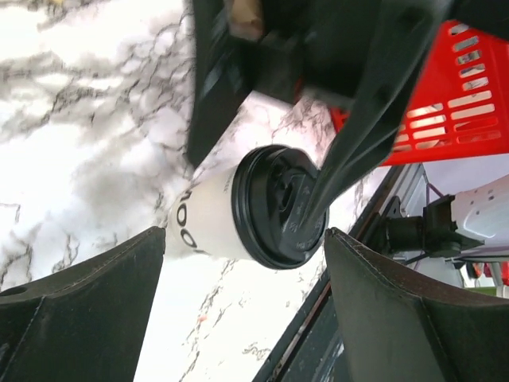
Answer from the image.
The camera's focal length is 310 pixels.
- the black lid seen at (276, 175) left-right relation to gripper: Right
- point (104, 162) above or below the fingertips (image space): Above
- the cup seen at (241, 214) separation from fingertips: 4.2 cm
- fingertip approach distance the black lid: 5.8 cm
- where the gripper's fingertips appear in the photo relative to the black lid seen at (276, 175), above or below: Below
